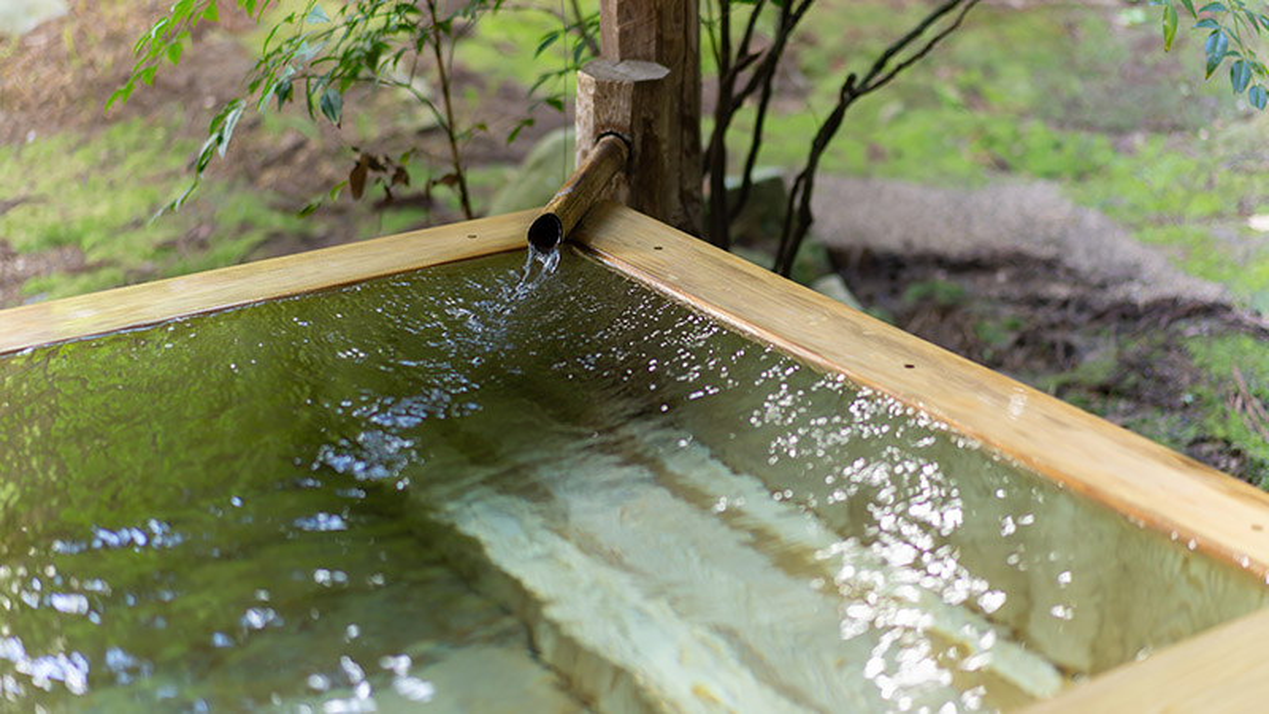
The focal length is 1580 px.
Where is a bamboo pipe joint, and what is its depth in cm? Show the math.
Position in the image: (579, 192)
Edge pixels: (535, 248), (624, 138)
Size in pixels = √((624 − 535)² + (248 − 138)²) = 141 px
Physical size ≈ 22.0 cm
Distance from the camera = focal length × physical size ÷ size in pixels = 1580 × 22.0 ÷ 141 = 246.5 cm
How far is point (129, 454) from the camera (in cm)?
198.7
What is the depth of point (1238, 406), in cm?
305.6
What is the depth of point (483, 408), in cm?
206.6
